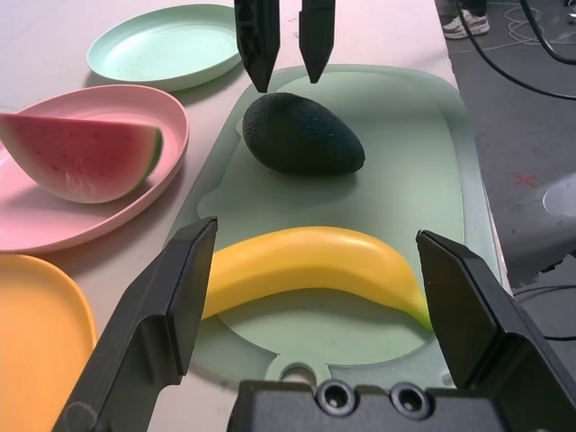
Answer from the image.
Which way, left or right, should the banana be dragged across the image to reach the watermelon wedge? left
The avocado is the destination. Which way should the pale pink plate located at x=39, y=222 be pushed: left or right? right
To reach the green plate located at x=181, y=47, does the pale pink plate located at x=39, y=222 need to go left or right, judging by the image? right
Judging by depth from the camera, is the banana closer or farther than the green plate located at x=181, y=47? closer
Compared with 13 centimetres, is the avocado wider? nope
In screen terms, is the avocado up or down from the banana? up
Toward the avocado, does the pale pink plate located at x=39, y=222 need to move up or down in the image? up
